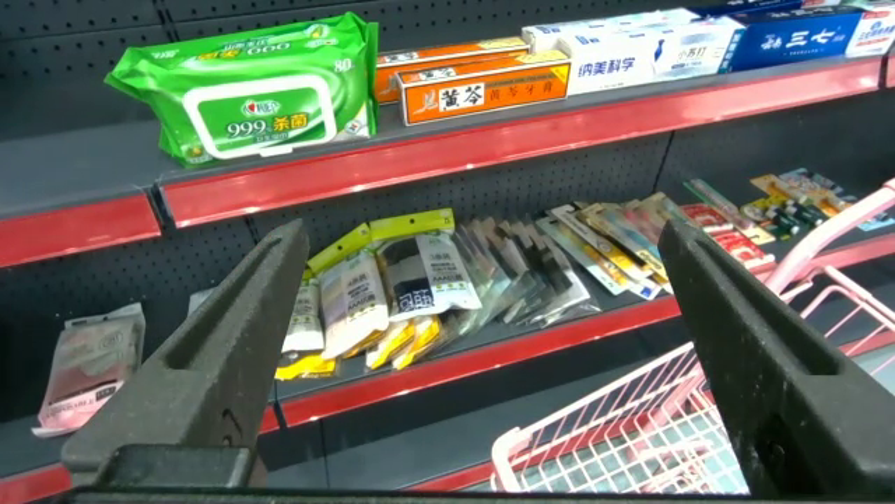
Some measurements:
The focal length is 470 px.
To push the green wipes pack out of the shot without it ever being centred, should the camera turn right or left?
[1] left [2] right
[2] right
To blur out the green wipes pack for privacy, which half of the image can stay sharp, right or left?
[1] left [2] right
[2] right
